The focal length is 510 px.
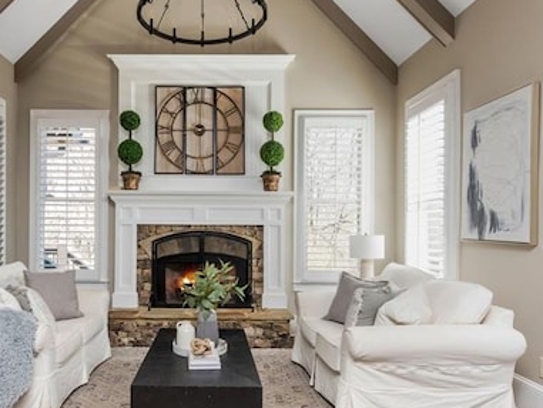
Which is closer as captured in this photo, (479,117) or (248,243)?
(479,117)

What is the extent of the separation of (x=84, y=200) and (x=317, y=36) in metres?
3.16

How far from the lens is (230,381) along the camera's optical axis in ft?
9.62

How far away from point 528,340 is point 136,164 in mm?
3967

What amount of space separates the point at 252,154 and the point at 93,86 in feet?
6.38

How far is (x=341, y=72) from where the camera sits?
234 inches

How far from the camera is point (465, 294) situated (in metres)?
3.32

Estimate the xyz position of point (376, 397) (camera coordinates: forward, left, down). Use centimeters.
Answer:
(304, -61, 113)

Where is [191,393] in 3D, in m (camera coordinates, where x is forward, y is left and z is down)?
(2.82, 0.45, 1.07)

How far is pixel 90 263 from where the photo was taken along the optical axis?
217 inches

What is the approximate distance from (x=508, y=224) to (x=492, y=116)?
81 centimetres

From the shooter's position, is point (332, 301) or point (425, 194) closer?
point (332, 301)

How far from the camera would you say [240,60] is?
5690 millimetres

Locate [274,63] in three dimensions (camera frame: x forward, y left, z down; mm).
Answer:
(5748, -13, -1525)

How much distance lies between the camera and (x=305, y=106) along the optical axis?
19.3ft

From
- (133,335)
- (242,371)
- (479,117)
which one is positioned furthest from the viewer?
(133,335)

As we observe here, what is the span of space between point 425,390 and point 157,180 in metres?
3.56

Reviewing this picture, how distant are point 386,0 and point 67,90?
11.3 ft

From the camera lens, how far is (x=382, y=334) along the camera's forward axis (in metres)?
3.00

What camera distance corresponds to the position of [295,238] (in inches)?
229

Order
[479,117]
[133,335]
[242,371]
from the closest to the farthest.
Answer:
[242,371], [479,117], [133,335]

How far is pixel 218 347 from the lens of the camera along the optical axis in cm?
346

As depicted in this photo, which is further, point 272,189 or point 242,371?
point 272,189
